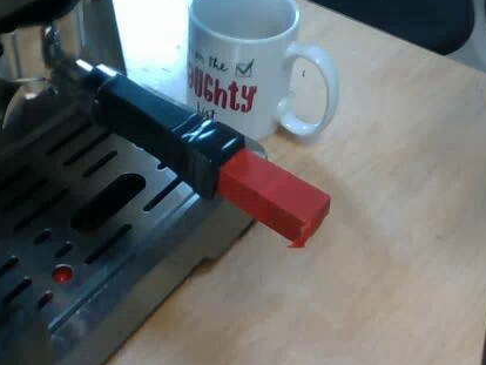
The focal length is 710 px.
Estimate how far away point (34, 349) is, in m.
0.11
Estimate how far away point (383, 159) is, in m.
0.56
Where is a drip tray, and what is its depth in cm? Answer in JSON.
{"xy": [73, 229], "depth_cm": 40.7}
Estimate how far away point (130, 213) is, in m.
0.42
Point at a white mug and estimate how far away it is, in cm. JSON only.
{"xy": [243, 48], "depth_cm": 49.0}
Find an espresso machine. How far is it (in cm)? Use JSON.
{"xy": [29, 232], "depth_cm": 40.0}
